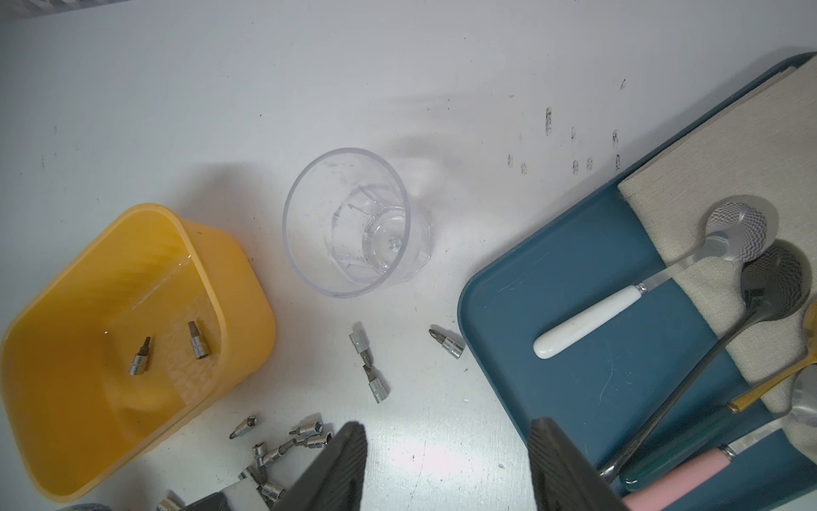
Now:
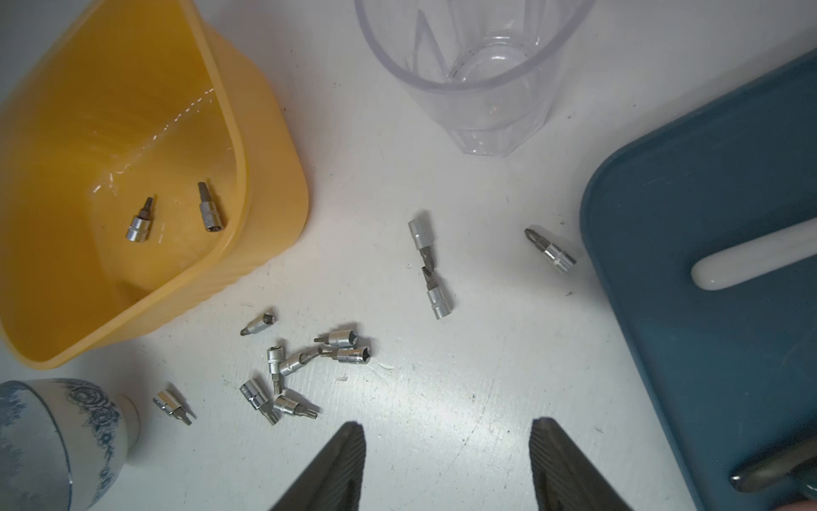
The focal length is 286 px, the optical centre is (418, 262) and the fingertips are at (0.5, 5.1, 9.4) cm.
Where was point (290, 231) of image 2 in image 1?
[264, 349]
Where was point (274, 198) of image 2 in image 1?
[248, 327]
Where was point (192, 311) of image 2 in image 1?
[188, 425]
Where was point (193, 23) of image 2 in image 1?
[178, 226]
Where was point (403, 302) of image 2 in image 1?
[353, 392]
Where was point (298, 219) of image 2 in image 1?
[269, 339]
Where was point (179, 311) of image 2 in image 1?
[177, 428]
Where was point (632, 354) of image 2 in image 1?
[508, 408]
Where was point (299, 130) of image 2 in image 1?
[264, 273]
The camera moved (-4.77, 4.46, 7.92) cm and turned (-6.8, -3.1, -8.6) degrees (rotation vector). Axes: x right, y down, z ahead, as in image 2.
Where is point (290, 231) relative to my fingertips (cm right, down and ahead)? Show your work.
Match in image 1: (264, 349)
Lens distortion: small, but non-square pixels can throw off triangulation
Depth ≈ 19.0 cm
Right of the camera ≈ -8.5 cm
Down from the camera ≈ -1.9 cm
From the fingertips = (right, down, depth) - fingertips = (-8.5, -1.9, 19.0) - (0.5, 5.1, 9.4) = (-9.0, -7.0, 9.6) cm
Between the fingers? no
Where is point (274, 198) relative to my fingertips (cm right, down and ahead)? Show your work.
Match in image 1: (248, 327)
Lens distortion: small, but non-square pixels can throw off triangulation
Depth ≈ 16.2 cm
Right of the camera ≈ -8.2 cm
Down from the camera ≈ -3.4 cm
From the fingertips = (right, down, depth) - fingertips = (-8.2, -3.4, 16.2) - (0.5, 5.1, 9.4) = (-8.7, -8.5, 6.8) cm
Between the fingers? no
